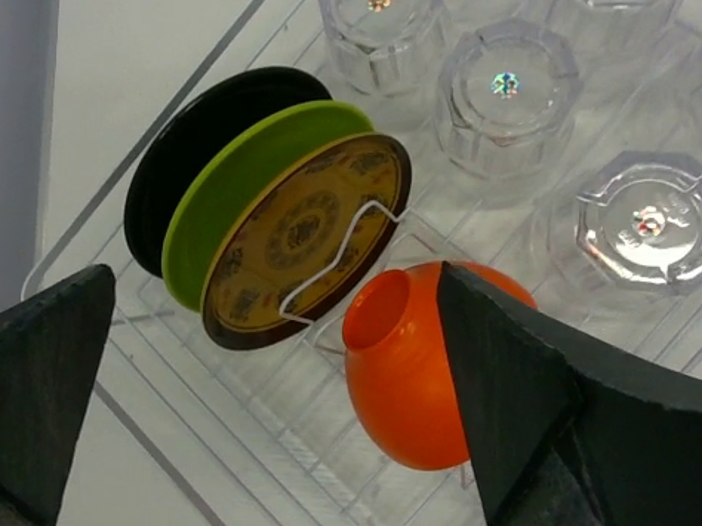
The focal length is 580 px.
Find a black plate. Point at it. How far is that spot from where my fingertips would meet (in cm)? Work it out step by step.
Where the fingertips would meet: at (270, 300), depth ~ 14.8 cm
Black plate: at (175, 163), depth ~ 29.8 cm
Ahead = object depth - fingertip depth = 29.8 - 14.8 = 15.0 cm
Right of the fingertips ~ -5.7 cm
Down from the fingertips ~ -4.6 cm
Distance = sqrt(ahead**2 + right**2 + down**2) = sqrt(15.0**2 + (-5.7)**2 + (-4.6)**2) = 16.7 cm
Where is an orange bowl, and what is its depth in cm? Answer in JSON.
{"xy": [412, 378], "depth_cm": 26.7}
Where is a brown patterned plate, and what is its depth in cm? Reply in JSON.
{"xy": [301, 237], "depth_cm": 33.2}
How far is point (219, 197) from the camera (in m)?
0.293
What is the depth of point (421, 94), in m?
0.348
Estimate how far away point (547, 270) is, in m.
0.364
